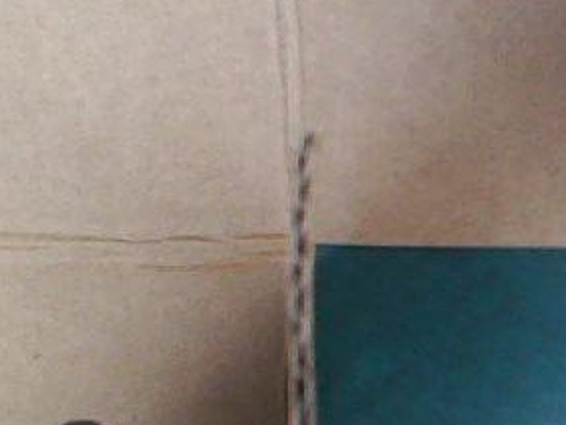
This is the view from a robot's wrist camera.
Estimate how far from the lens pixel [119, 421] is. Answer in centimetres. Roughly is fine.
Approximately 17 cm

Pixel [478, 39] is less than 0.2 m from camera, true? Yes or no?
Yes

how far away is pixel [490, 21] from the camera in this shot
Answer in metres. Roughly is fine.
Approximately 0.15 m

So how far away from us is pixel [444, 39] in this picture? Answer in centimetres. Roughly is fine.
Approximately 16 cm

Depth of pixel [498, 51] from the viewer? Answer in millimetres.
Approximately 154 mm

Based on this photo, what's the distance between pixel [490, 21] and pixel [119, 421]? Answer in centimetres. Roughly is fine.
Approximately 9 cm

